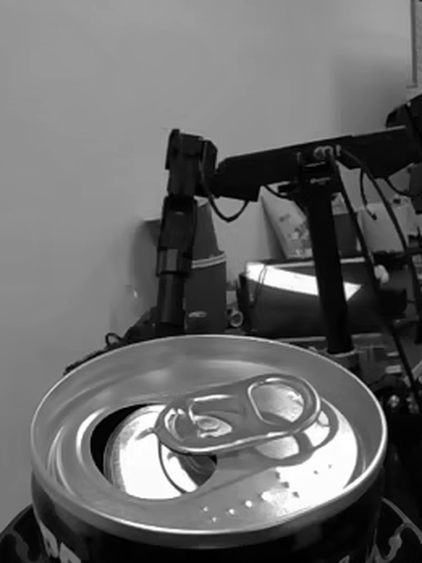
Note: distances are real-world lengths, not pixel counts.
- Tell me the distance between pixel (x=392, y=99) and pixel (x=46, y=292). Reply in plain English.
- Just about 2.62 m.
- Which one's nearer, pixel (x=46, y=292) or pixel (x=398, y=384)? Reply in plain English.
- That would be pixel (x=398, y=384).
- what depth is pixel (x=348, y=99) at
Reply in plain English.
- It's roughly 3.07 m from the lens.
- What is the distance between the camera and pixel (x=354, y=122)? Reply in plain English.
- Maybe 3.13 m.
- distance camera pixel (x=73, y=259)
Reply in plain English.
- 1.68 m or so.
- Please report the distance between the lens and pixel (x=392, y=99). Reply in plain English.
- 3.54 m, roughly.
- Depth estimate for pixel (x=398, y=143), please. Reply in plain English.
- I'd estimate 0.71 m.
